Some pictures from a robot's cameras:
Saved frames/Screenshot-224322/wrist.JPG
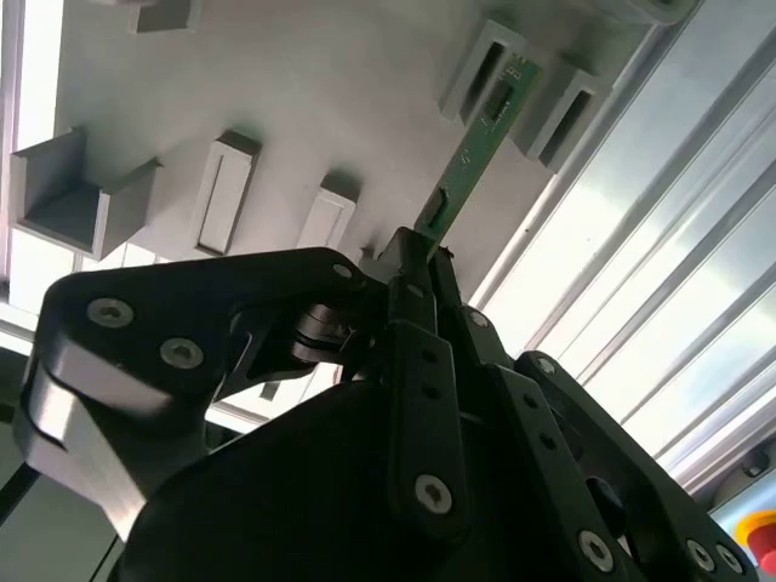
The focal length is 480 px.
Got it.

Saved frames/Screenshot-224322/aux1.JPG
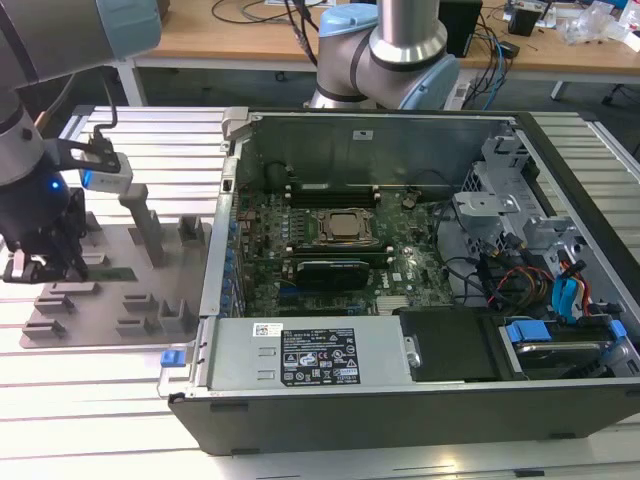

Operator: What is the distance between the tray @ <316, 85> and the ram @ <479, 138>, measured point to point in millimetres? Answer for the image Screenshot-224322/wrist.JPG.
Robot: 77
